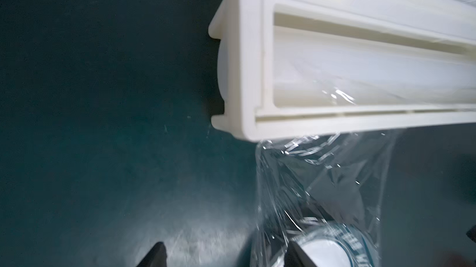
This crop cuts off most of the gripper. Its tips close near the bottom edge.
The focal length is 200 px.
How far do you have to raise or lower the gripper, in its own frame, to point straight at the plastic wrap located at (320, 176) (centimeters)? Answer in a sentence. The TCP, moving up or down in the gripper's own frame to center on the plastic wrap located at (320, 176), needs to go 4.4 centimeters down.
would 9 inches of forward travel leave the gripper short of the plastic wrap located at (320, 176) no
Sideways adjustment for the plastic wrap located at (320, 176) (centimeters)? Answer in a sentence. The arm's lateral step to align the jaws with the plastic wrap located at (320, 176) is 11.0 centimeters right.
